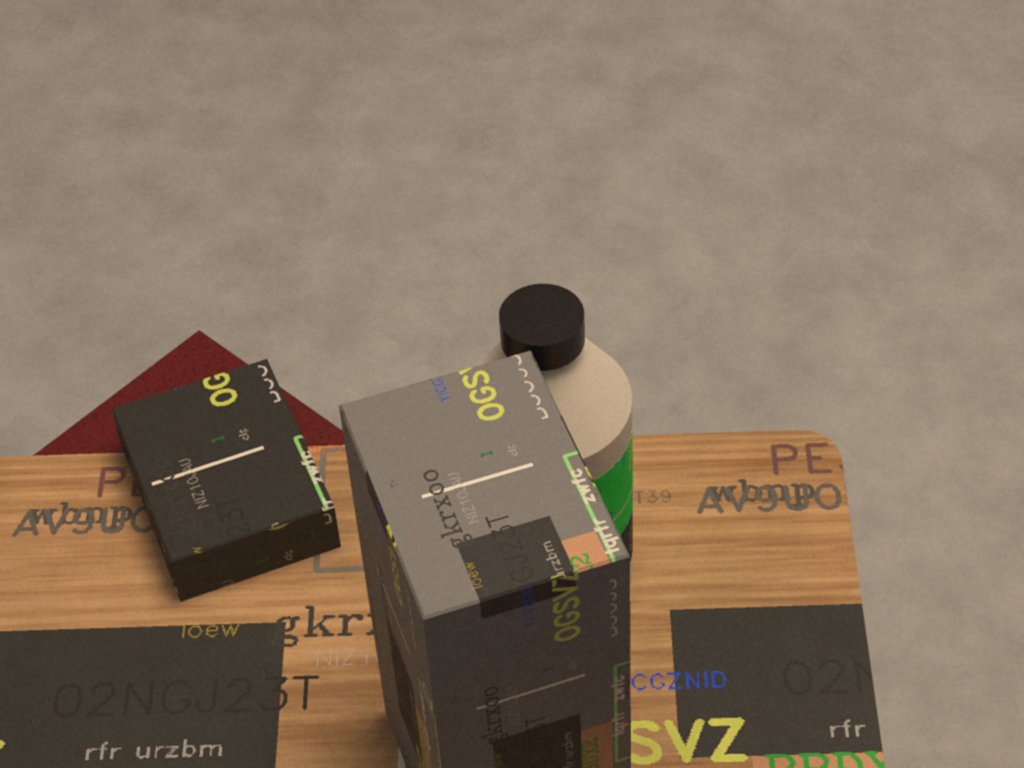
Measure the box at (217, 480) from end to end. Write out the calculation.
Real size ≈ 6.9 cm
Opposite edges: (144, 506), (307, 449)
Apparent size = sqrt((307 - 144)^2 + (506 - 449)^2) = 173 px
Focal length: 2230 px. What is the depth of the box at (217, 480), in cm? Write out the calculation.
Depth = focal length * real size / apparent size = 2230 * 6.9 / 173 = 88.9 cm
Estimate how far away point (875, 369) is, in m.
1.912
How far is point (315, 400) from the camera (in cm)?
191.6
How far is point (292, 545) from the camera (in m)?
0.885
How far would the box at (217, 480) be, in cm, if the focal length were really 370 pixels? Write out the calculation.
Depth = focal length * real size / apparent size = 370 * 6.9 / 173 = 14.8 cm
